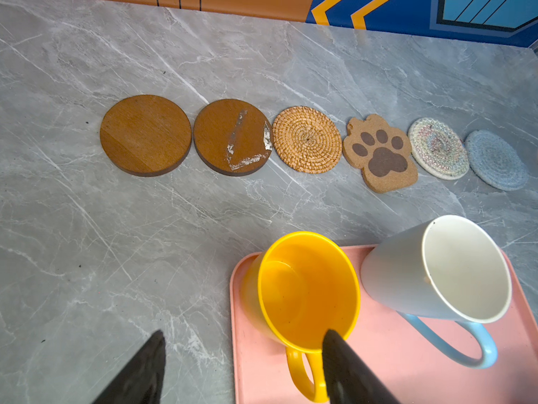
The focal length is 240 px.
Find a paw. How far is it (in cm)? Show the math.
Position in the image: (380, 152)
Edges: (369, 115), (387, 191)
Apparent size = sqrt((387 - 369)**2 + (191 - 115)**2) = 78 px
Real size ~ 12.0 cm
Distance = focal length * real size / apparent size = 240 * 12.0 / 78 = 36.9 cm
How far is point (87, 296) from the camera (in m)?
0.24
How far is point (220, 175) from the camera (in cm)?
31.0
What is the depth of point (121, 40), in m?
0.36
